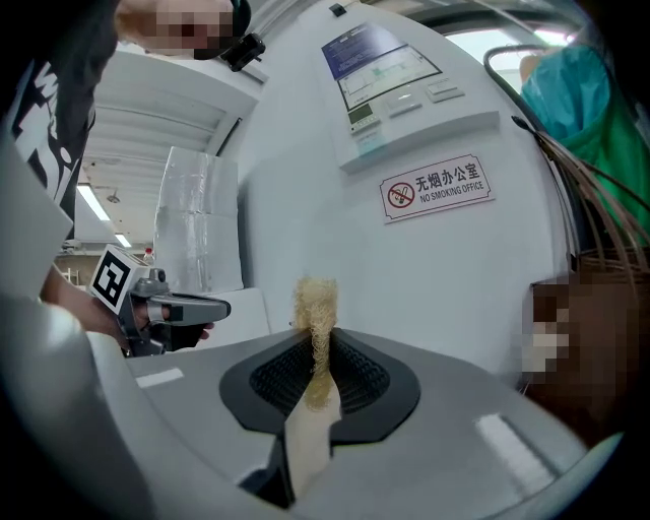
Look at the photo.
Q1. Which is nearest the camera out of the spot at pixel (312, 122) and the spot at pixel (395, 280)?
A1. the spot at pixel (395, 280)

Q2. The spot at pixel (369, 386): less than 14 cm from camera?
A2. yes

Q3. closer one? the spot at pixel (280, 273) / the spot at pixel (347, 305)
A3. the spot at pixel (347, 305)

